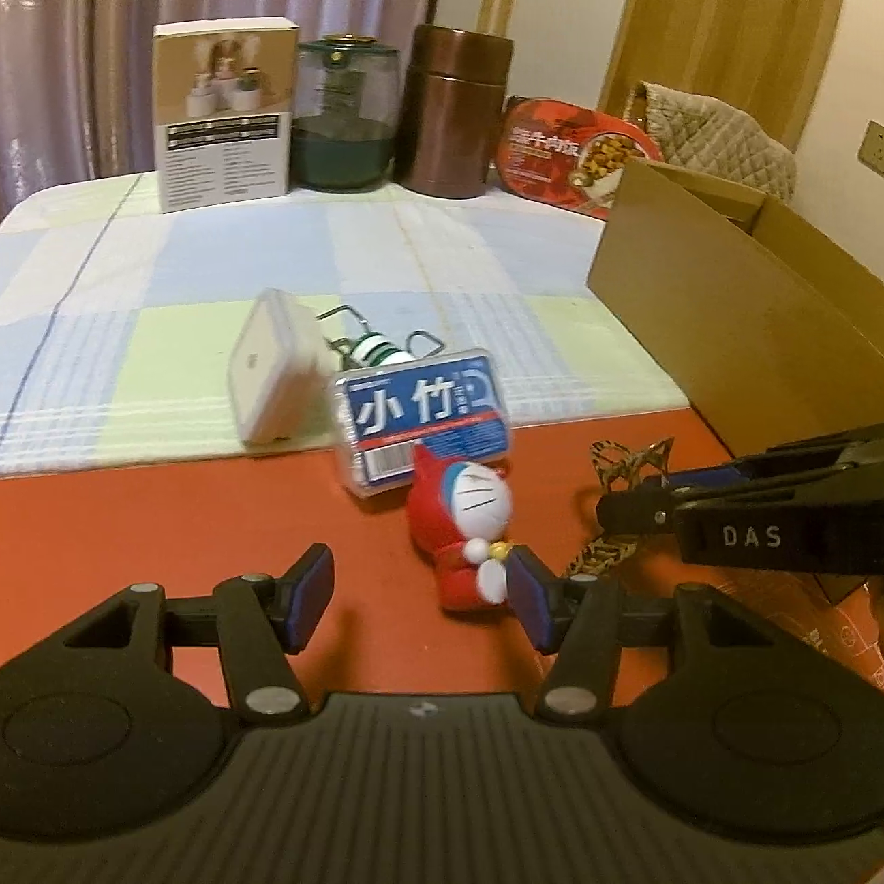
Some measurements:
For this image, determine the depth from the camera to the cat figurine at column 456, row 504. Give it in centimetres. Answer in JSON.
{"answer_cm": 20}
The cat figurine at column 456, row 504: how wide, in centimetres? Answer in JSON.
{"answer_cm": 4}
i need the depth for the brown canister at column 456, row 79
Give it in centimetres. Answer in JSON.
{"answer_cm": 43}
